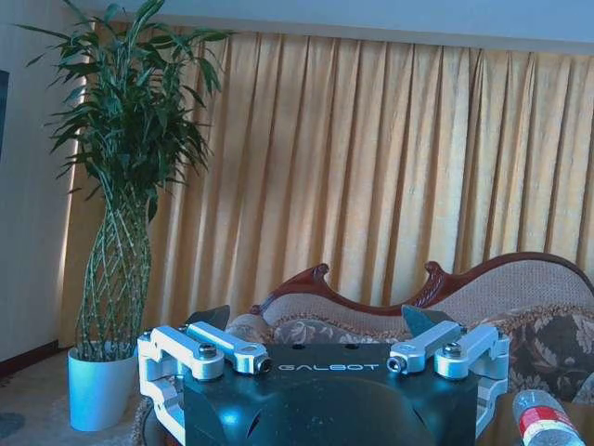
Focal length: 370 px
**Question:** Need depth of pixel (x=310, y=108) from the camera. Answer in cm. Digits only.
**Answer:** 243.4

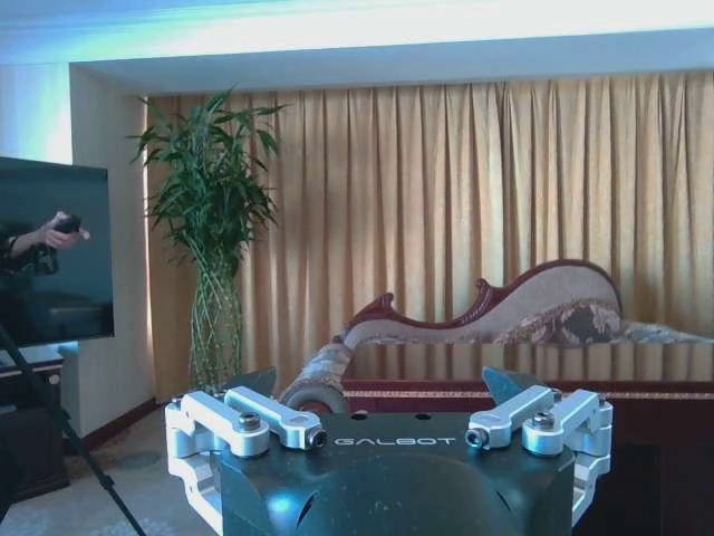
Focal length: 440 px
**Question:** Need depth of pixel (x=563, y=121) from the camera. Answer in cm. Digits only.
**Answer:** 311.4

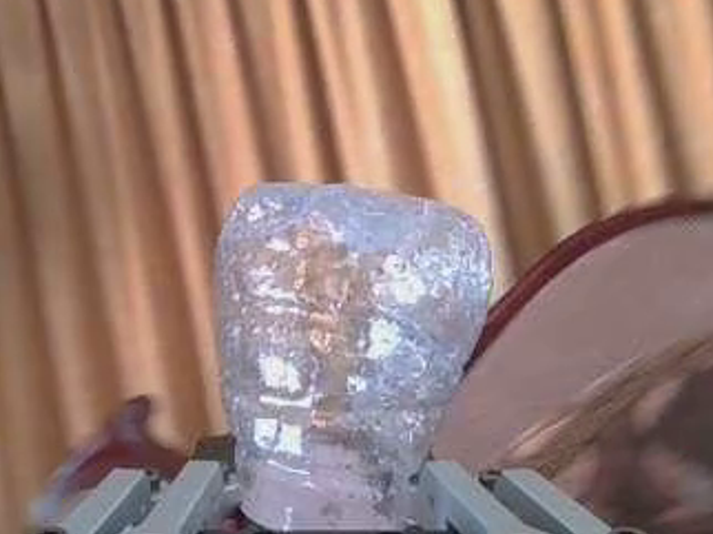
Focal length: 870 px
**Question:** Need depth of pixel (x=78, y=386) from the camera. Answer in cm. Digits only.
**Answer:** 234.0

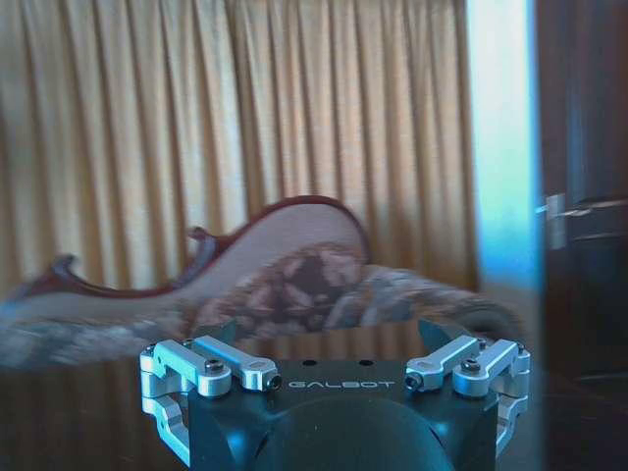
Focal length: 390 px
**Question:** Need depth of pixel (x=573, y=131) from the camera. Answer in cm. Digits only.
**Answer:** 163.2

